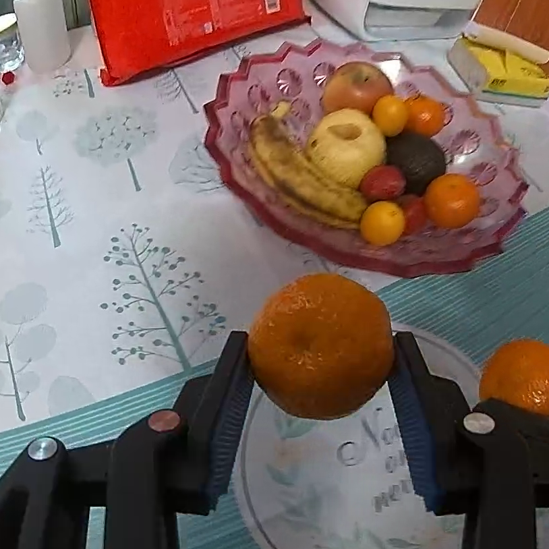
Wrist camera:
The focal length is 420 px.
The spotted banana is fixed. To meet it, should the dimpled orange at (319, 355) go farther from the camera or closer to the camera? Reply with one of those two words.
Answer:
farther
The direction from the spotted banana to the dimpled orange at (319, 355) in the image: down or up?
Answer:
down
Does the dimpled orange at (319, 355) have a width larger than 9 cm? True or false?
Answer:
false
